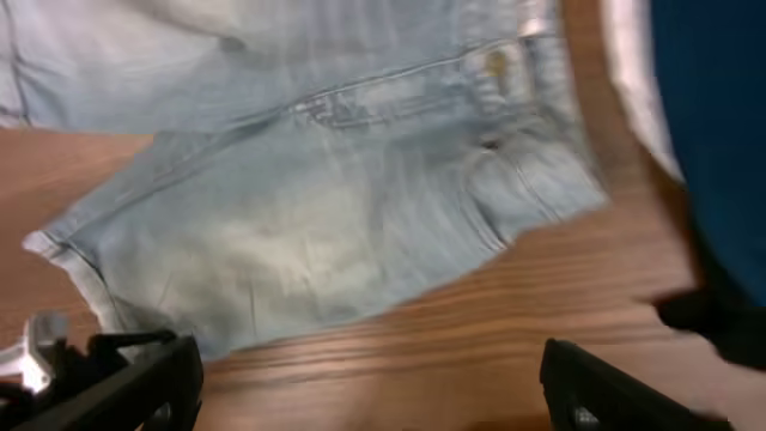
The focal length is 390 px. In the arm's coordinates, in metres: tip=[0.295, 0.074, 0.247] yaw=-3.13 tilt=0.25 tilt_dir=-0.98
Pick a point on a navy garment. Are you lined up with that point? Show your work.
Navy garment: at (712, 120)
Going straight down, the gripper lands at: (420, 198)
Offset right in the image ~ 0.208 m
Offset up in the image ~ 0.064 m
Image right, in the arm's axes = (cos(yaw), sin(yaw)) = (cos(-3.13), sin(-3.13)) = (-1.000, -0.012)
Image up, in the arm's axes = (-sin(yaw), cos(yaw)) = (0.012, -1.000)
Move = offset right * image right + offset up * image up = 0.208 * (-1.000, -0.012) + 0.064 * (0.012, -1.000) = (-0.207, -0.066) m
Target = tip + move = (0.295, 0.074) + (-0.207, -0.066) = (0.088, 0.008) m
Length of the move = sqrt((-0.207)**2 + (-0.066)**2) = 0.217 m
Lined up (within 0.02 m)? 0.217 >= 0.02, so no
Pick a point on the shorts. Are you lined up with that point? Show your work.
Shorts: at (299, 205)
Going straight down, the gripper lands at: (420, 198)
Offset right in the image ~ -0.113 m
Offset up in the image ~ -0.016 m
Image right, in the arm's axes = (cos(yaw), sin(yaw)) = (cos(-3.13), sin(-3.13)) = (-1.000, -0.012)
Image up, in the arm's axes = (-sin(yaw), cos(yaw)) = (0.012, -1.000)
Move = offset right * image right + offset up * image up = -0.113 * (-1.000, -0.012) + (-0.016) * (0.012, -1.000) = (0.113, 0.017) m
Target = tip + move = (0.295, 0.074) + (0.113, 0.017) = (0.408, 0.091) m
Length of the move = sqrt(0.113**2 + 0.017**2) = 0.114 m
Lined up (within 0.02 m)? 0.114 >= 0.02, so no
